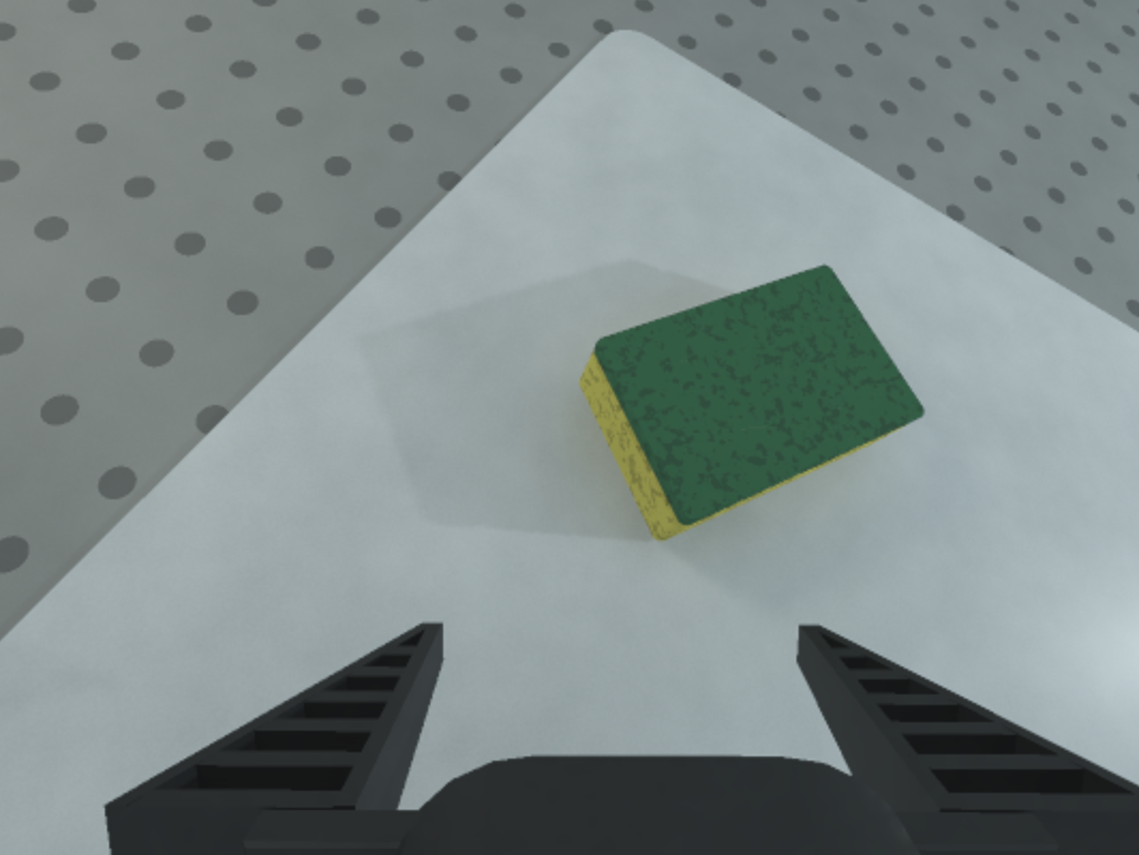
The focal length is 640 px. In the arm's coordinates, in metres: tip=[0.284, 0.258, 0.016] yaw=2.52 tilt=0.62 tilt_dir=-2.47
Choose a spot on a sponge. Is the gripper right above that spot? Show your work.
Sponge: at (741, 397)
Going straight down, the gripper lands at: (573, 651)
Gap right in the picture ≈ 0.049 m
Gap up in the picture ≈ 0.076 m
Picture right, in the arm's axes = (cos(yaw), sin(yaw)) = (cos(2.52), sin(2.52)) = (-0.813, 0.582)
Picture up, in the arm's axes = (-sin(yaw), cos(yaw)) = (-0.582, -0.813)
Move = gap right · picture right + gap up · picture up = 0.049 · (-0.813, 0.582) + 0.076 · (-0.582, -0.813) = (-0.084, -0.033) m
Goal = tip + move = (0.284, 0.258) + (-0.084, -0.033) = (0.200, 0.225) m
Length of the move = √((-0.084)² + (-0.033)²) = 0.090 m
Lined up (within 0.02 m)? 0.090 ≥ 0.02, so no
